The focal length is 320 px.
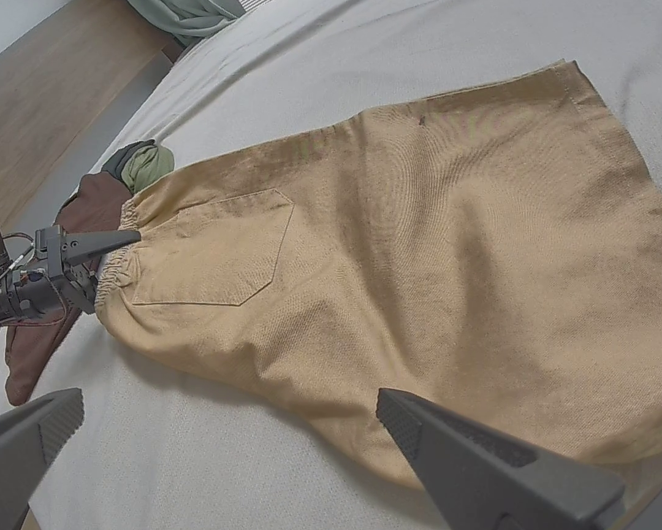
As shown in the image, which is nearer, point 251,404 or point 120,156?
point 251,404

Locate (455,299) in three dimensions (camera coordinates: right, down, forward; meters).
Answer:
(0.068, 0.019, 0.177)

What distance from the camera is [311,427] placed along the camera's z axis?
7.09 inches

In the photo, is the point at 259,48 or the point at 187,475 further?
the point at 259,48

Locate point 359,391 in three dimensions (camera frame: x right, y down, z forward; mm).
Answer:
(16, 63, 161)

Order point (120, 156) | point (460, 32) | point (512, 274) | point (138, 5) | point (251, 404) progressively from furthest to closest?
point (138, 5), point (120, 156), point (460, 32), point (251, 404), point (512, 274)

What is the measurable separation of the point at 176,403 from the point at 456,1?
1.838 feet

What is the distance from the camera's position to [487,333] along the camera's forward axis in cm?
16.2

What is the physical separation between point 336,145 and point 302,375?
196 millimetres

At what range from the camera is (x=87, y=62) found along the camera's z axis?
73.4 cm

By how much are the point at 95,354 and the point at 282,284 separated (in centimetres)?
25.9

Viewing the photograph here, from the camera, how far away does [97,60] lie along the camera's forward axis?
0.765 metres

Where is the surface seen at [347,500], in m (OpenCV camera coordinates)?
(0.016, 0.122, 0.151)

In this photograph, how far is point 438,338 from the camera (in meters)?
0.170

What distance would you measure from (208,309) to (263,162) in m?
0.150

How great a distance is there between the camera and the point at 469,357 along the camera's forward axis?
0.161 m

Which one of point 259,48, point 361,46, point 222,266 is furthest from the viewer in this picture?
point 259,48

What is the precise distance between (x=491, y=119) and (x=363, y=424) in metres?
0.222

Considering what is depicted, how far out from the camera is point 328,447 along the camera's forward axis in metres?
0.171

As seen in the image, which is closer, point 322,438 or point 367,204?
point 322,438

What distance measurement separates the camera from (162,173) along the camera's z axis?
1.433 ft

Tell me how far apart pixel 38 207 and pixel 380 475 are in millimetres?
1023

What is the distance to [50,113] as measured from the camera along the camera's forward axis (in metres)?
0.645
